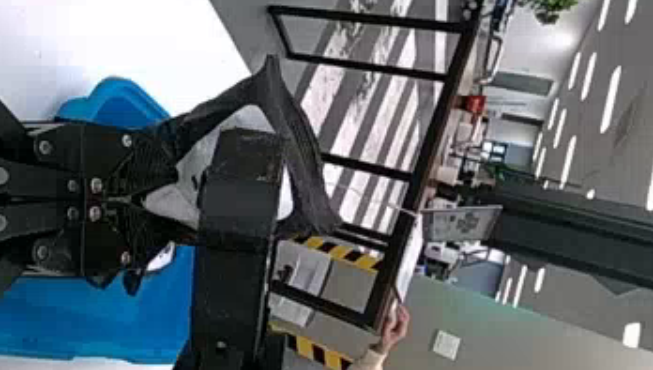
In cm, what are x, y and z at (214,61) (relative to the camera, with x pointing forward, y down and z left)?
(54.5, -16.7, 15.1)

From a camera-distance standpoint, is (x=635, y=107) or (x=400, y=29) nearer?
(x=400, y=29)

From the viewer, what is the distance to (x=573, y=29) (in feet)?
27.496

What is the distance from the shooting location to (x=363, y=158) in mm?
4012

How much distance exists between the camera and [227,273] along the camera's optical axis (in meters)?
0.151

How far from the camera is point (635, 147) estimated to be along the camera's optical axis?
16.785ft

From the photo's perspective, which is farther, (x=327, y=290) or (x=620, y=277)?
(x=327, y=290)

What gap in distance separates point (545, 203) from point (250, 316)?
1.850 m

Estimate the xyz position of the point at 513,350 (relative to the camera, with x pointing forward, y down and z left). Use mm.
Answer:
(2159, 876, -984)

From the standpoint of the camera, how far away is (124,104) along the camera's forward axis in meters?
0.361

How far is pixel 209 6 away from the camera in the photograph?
512mm

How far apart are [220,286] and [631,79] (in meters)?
7.370

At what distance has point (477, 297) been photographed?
92.68 inches

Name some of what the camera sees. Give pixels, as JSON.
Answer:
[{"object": "black packet", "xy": [306, 160]}]

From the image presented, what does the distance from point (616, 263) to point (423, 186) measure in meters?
0.918

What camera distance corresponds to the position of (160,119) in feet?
1.259

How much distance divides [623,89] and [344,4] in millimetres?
5371

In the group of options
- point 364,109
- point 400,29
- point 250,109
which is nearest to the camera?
point 250,109
